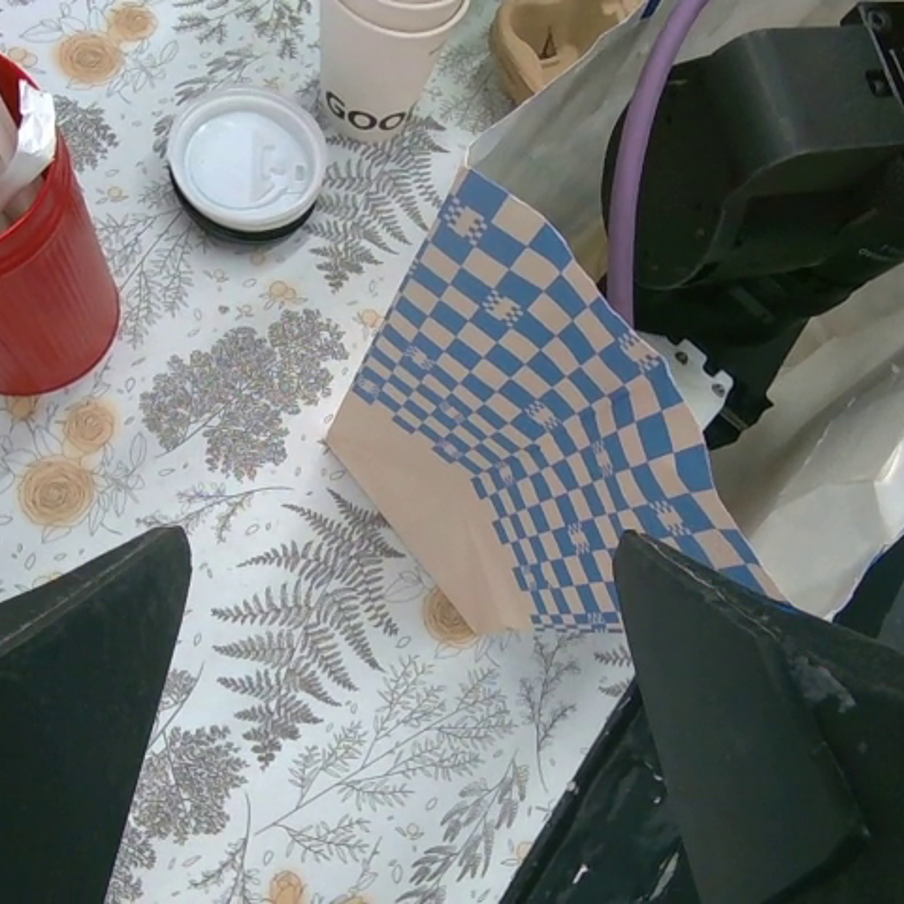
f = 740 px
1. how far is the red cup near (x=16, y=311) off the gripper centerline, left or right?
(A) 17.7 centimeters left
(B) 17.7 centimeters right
A
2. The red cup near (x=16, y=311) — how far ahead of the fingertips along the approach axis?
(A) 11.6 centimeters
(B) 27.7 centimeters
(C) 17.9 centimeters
C
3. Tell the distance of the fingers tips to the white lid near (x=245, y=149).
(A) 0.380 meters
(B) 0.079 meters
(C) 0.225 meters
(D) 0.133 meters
A
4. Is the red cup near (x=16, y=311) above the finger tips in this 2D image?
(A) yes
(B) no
A
